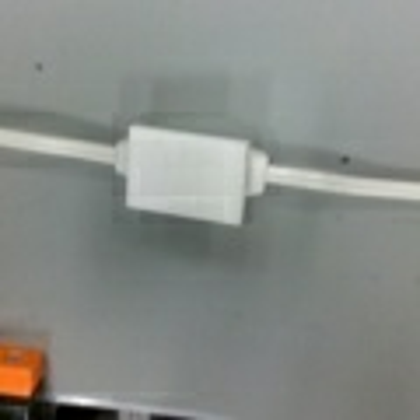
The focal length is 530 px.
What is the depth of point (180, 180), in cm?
19.0
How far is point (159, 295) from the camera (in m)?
0.23
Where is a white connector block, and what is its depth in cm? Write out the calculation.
Location: (201, 176)
Edges: (121, 166), (246, 183)
Apparent size = √((246 - 121)² + (183 - 166)²) = 126 px
Actual size ≈ 4.6 cm
Distance = focal length · actual size / apparent size = 530 · 4.6 / 126 = 19.3 cm
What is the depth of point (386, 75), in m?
0.20
